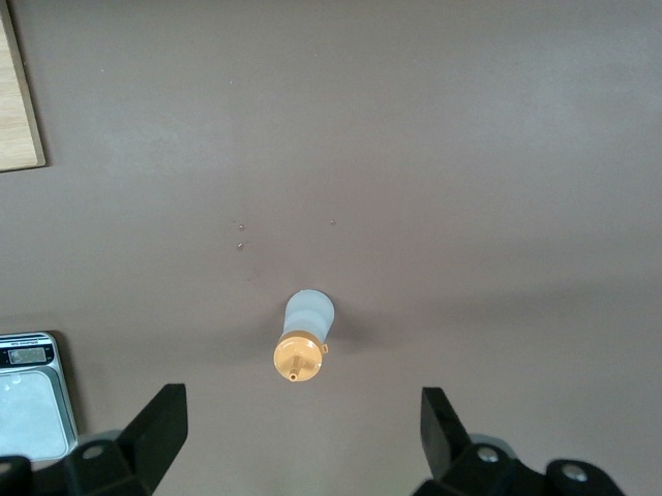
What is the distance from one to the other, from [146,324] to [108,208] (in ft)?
0.59

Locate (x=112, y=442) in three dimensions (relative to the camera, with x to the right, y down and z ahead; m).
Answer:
(-0.063, 0.055, 0.113)

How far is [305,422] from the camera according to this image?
0.62 m

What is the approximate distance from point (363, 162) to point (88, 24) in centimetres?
40.8

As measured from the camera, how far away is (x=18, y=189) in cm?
56.8

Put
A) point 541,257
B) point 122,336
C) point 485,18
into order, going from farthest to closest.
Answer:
point 122,336 > point 541,257 > point 485,18

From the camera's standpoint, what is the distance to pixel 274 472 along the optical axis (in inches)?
25.26

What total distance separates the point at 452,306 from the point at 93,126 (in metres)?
0.57

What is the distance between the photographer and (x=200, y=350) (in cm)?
60.6

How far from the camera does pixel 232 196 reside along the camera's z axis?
0.56m

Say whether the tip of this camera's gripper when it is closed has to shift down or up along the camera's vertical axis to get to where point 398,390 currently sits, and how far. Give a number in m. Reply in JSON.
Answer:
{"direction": "down", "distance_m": 0.154}

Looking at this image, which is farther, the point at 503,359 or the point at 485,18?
the point at 503,359

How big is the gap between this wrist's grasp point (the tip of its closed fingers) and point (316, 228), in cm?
41.2

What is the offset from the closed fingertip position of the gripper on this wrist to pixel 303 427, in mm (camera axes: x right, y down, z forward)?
(-36, 219, 461)

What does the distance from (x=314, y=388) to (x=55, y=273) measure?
1.392 ft

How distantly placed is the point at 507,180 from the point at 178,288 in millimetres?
493

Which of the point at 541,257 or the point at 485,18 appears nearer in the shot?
the point at 485,18

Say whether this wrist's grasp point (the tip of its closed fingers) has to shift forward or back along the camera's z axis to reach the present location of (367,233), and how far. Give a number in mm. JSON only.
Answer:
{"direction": "forward", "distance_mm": 401}

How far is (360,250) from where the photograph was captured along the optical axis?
22.43 inches

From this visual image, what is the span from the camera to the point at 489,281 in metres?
0.57

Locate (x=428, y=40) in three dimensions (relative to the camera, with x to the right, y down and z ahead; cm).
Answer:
(12.4, -27.2, 51.6)

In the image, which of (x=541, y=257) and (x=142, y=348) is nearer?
(x=541, y=257)

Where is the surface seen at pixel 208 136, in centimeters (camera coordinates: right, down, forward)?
(-17.1, -15.5, 54.7)

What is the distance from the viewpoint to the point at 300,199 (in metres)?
0.56

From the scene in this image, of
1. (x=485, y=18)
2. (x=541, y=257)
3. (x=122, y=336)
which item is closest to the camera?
(x=485, y=18)

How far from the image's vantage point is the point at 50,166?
22.09 inches

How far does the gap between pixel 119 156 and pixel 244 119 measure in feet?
0.61
